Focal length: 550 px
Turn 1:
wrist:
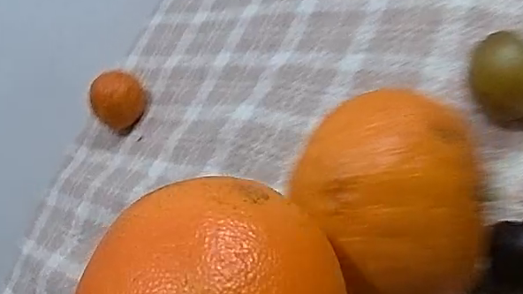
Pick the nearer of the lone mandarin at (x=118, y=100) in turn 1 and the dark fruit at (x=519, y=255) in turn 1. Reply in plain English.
Looking at the lone mandarin at (x=118, y=100) in turn 1 and the dark fruit at (x=519, y=255) in turn 1, the camera sits closer to the dark fruit.

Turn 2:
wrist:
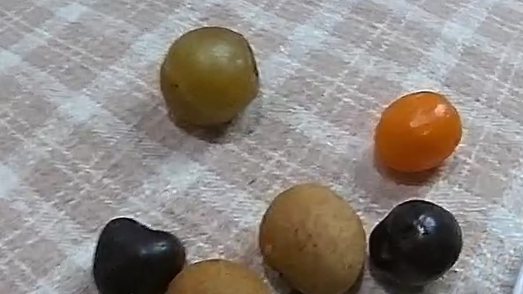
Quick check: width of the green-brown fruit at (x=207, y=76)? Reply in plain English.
A gripper closing on the green-brown fruit at (x=207, y=76) needs an opening of about 3.2 cm.

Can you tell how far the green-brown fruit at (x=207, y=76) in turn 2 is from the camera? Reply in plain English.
Seen from the camera, the green-brown fruit at (x=207, y=76) in turn 2 lies at a depth of 16.5 cm.

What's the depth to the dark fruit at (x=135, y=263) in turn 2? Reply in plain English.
The scene depth at the dark fruit at (x=135, y=263) in turn 2 is 13.8 cm.

